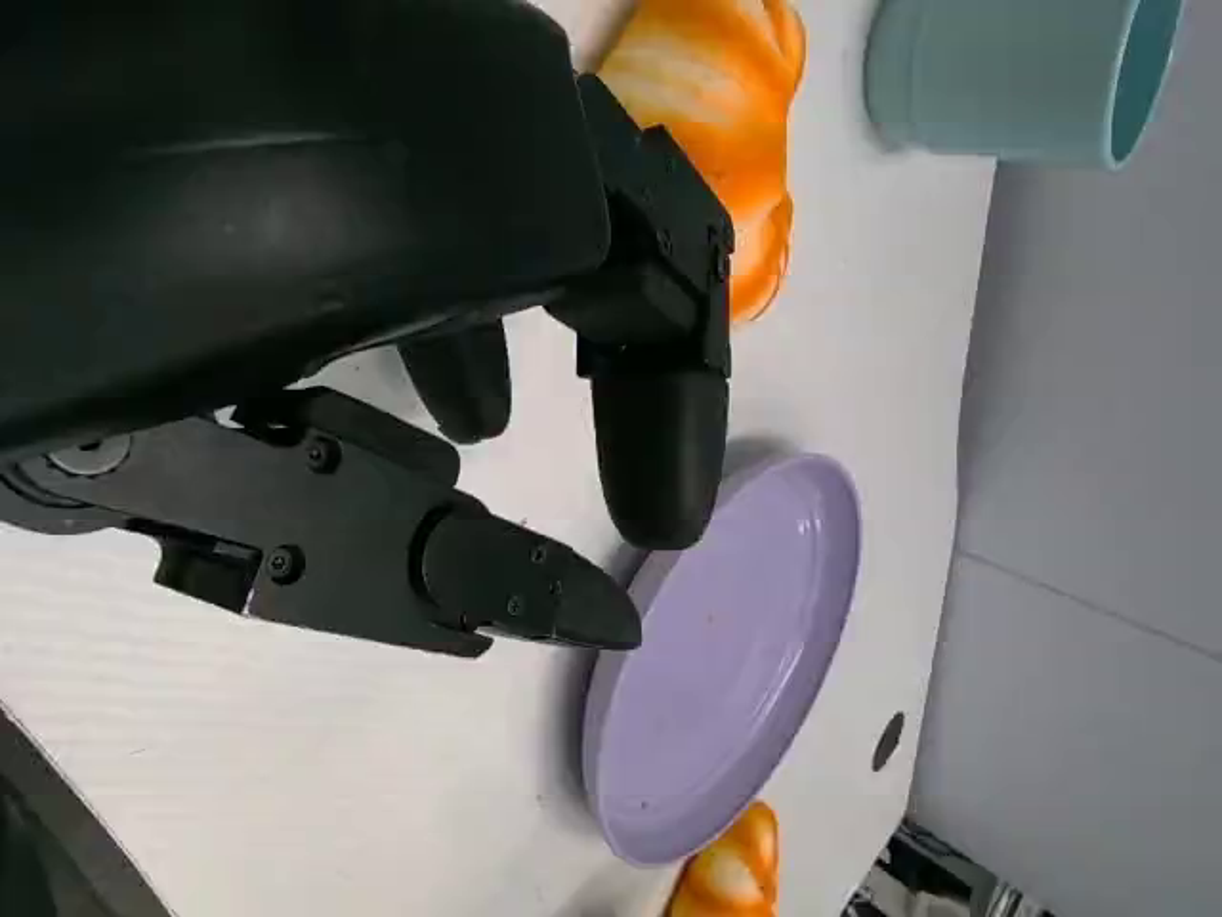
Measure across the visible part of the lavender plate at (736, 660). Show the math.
Actual size ≈ 19.0 cm
Opposite edges: (624, 856), (809, 455)
Apparent size = √((809 − 624)² + (856 − 455)²) = 442 px
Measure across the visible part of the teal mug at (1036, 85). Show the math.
Actual size ≈ 11.0 cm
Opposite edges: (863, 85), (1161, 85)
Apparent size = 1161 − 863 = 298 px
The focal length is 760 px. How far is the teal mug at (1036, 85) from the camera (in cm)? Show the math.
Distance from the camera = focal length × actual size ÷ apparent size = 760 × 11.0 ÷ 298 = 28.1 cm
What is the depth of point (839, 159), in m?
0.31
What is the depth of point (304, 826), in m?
0.21
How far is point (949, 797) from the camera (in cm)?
69.6
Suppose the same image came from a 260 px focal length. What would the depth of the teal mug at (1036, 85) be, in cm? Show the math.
Distance from the camera = focal length × actual size ÷ apparent size = 260 × 11.0 ÷ 298 = 9.6 cm
